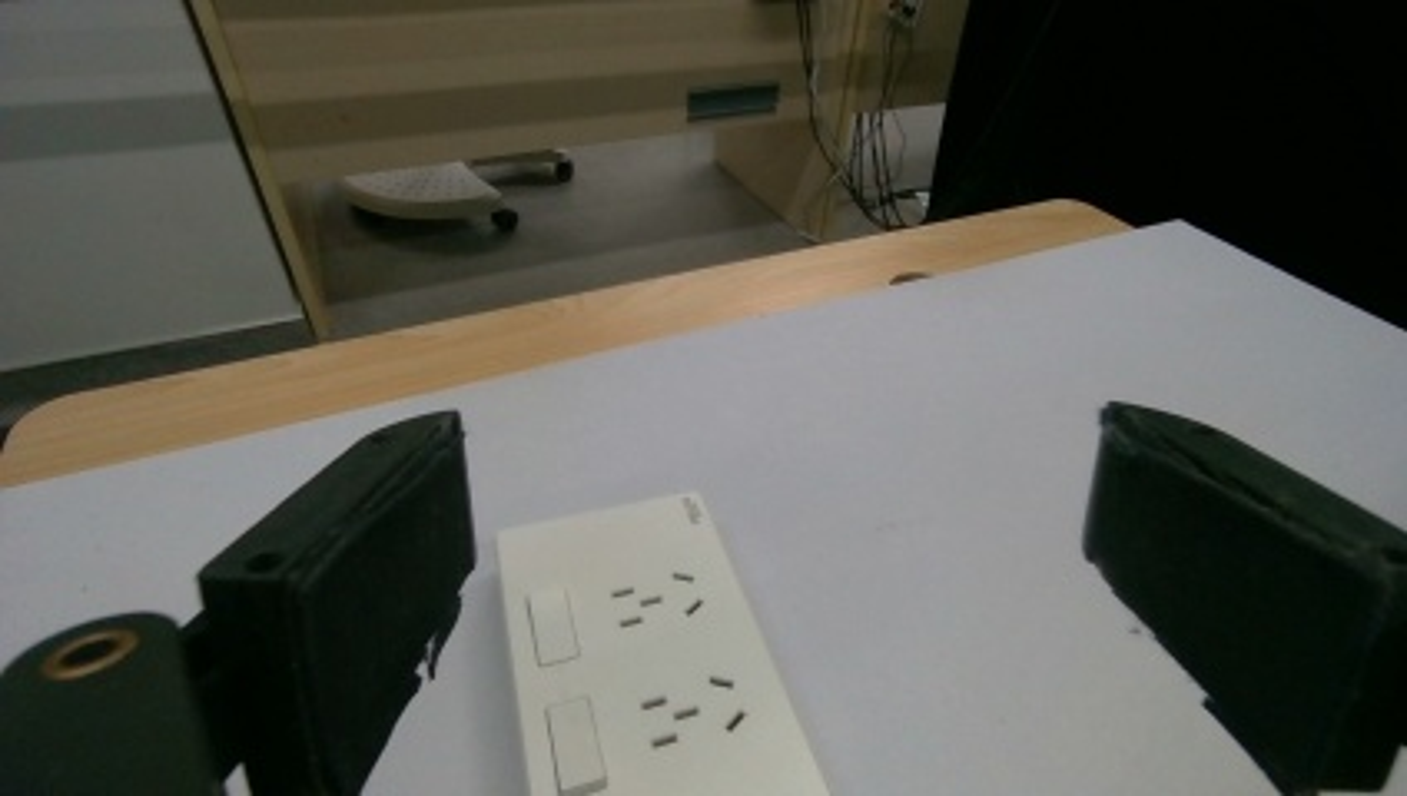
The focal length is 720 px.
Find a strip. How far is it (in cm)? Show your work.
Pixel: (655, 661)
Edges: (516, 678), (765, 643)
Apparent size = sqrt((765 - 516)^2 + (678 - 643)^2) = 251 px
Physical size: about 8.5 cm
Depth = focal length * physical size / apparent size = 720 * 8.5 / 251 = 24.4 cm
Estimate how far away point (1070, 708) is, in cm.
26.4
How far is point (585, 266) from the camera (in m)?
1.704
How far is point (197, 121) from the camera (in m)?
1.120
